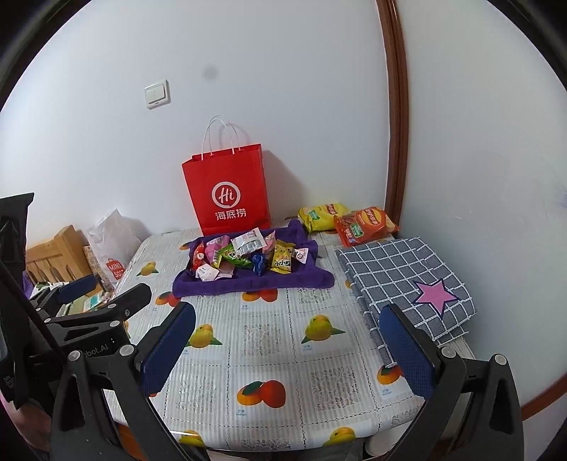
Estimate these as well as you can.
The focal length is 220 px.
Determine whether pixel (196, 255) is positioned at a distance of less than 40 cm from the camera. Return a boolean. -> False
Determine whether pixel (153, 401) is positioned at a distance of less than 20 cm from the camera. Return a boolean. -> False
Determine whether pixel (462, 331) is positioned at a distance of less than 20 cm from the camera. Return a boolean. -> False
